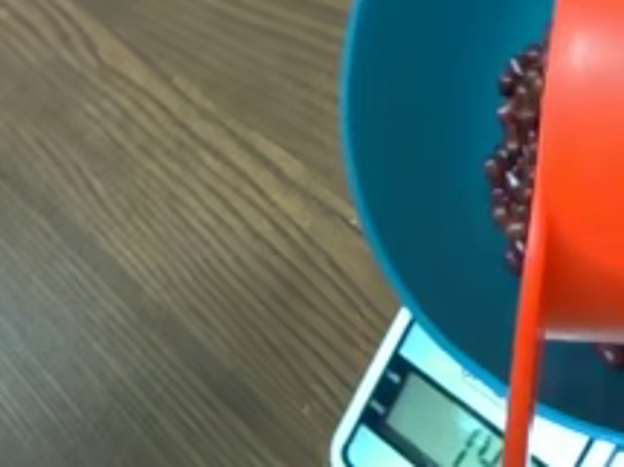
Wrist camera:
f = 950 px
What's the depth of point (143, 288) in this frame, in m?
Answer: ~0.382 m
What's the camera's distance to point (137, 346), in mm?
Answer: ~376 mm
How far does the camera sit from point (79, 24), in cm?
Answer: ~44.5 cm
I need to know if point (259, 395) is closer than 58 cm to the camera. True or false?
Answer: True
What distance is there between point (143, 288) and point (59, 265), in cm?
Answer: ~4.8 cm
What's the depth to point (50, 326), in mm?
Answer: ~406 mm
